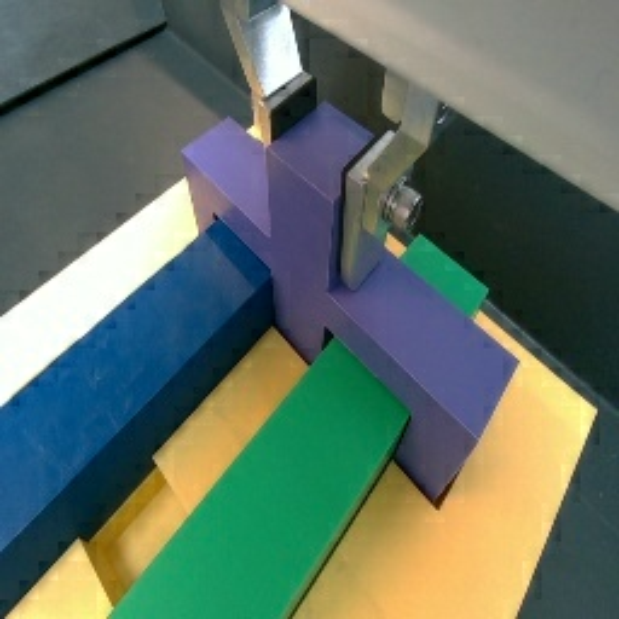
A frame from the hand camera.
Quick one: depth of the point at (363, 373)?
~146 mm
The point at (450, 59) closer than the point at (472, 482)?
Yep
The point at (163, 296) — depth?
~158 mm
